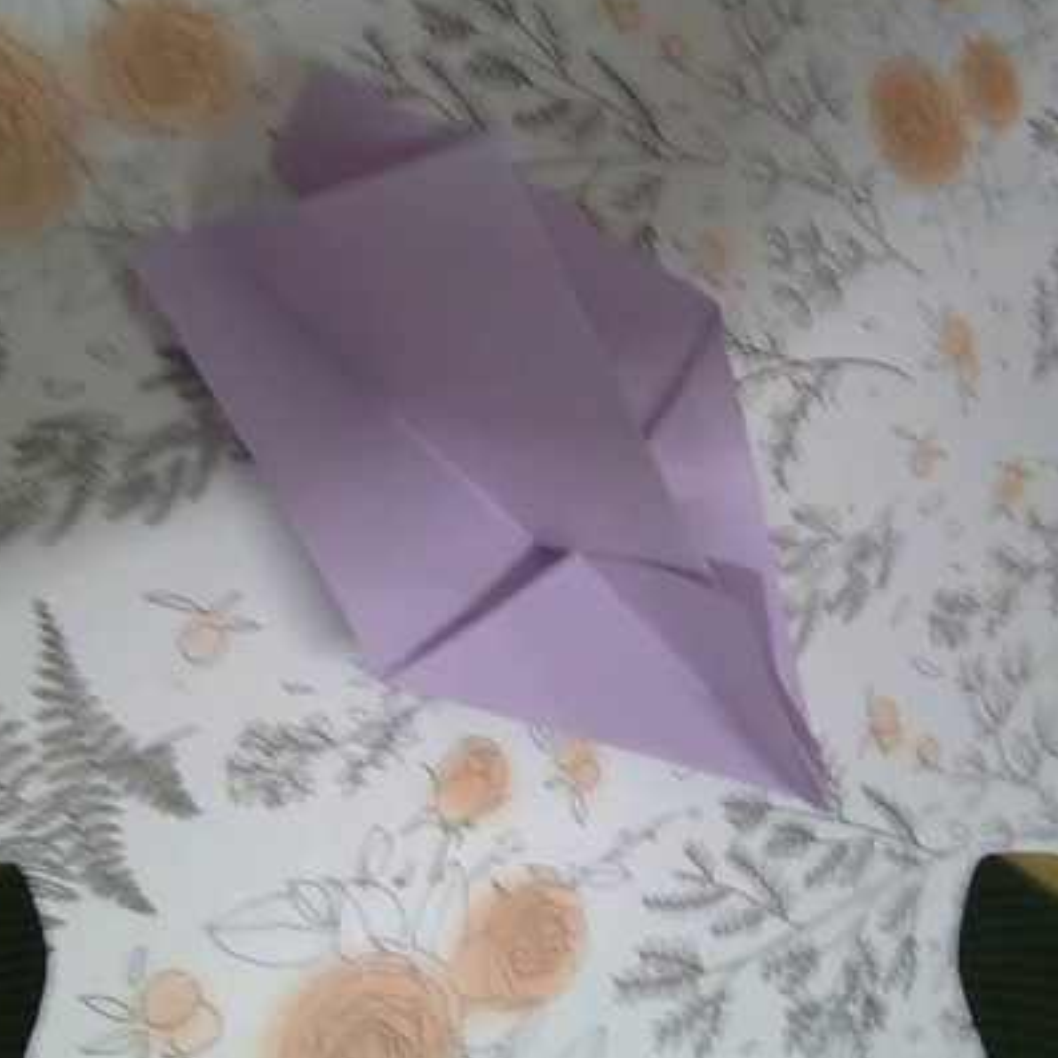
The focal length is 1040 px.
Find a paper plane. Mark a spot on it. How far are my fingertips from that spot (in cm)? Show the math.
Where the fingertips would meet: pixel (498, 906), depth: about 9.4 cm
Paper plane: pixel (470, 433), depth: about 22.2 cm
Forward = object depth - fingertip depth = 22.2 - 9.4 = 12.8 cm
Right of the fingertips: about -0.3 cm
Down from the fingertips: about -5.4 cm
Distance = sqrt(forward^2 + right^2 + down^2) = sqrt(12.8^2 + (-0.3)^2 + (-5.4)^2) = 13.9 cm
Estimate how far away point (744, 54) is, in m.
0.280
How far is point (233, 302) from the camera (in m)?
0.210
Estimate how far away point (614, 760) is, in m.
0.243
